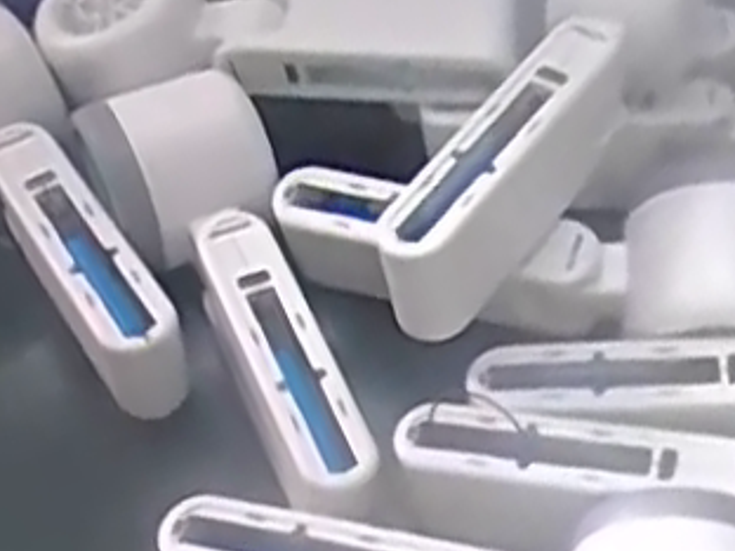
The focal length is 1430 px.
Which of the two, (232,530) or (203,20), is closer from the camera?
(232,530)

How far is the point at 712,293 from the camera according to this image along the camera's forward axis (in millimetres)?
403

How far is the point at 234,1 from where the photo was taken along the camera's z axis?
0.482 m

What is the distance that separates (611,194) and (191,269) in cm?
13.7

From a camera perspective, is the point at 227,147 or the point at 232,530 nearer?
the point at 232,530

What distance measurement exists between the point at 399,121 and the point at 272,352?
0.113 meters

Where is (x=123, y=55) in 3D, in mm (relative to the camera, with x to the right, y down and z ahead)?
(-77, -70, 468)

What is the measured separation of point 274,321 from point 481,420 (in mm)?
71

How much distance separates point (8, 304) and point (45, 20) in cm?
9.6

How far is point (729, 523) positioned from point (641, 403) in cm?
5.4

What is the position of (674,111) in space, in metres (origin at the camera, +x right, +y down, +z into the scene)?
(0.098, -0.052, 0.454)

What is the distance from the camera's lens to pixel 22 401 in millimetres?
457

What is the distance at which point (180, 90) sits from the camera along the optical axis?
46.4cm

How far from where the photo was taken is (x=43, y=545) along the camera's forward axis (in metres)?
0.427

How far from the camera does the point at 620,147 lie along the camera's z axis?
440 mm

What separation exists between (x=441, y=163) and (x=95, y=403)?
142mm

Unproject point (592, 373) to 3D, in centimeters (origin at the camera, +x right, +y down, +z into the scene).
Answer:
(6.5, 2.8, 40.7)

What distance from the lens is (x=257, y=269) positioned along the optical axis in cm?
42.6

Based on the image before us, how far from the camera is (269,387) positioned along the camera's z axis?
1.336ft

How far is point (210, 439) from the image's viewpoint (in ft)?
1.457
